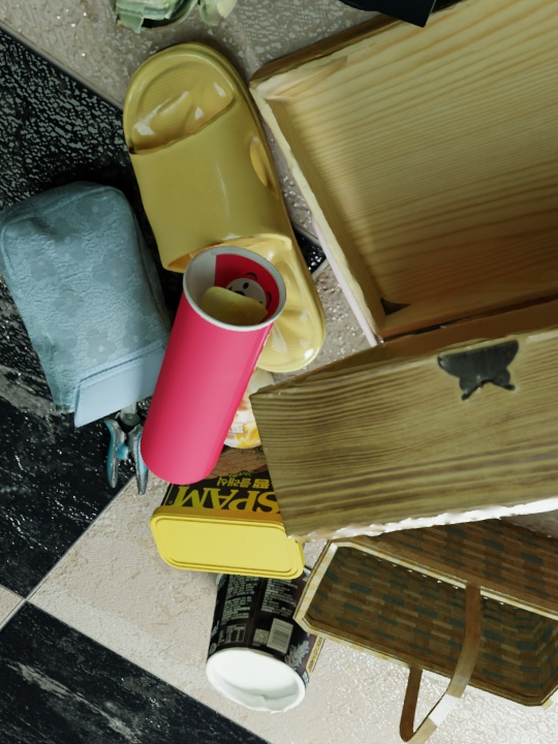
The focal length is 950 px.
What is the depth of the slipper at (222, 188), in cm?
68.7
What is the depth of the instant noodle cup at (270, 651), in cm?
99.3
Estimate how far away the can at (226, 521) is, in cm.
87.4
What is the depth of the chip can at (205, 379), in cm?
71.1
